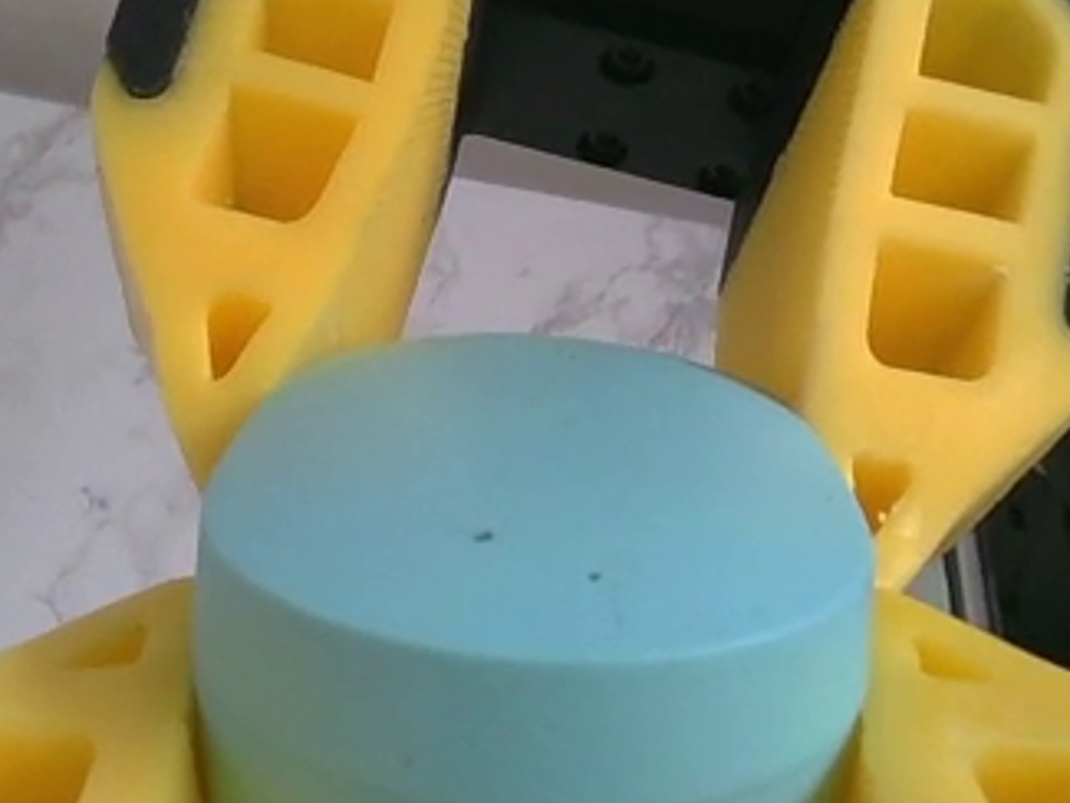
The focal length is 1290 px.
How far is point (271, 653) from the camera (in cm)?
6.1
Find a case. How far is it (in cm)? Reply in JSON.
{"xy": [521, 643], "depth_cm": 5.7}
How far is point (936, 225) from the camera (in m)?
0.100
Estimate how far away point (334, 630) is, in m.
0.059
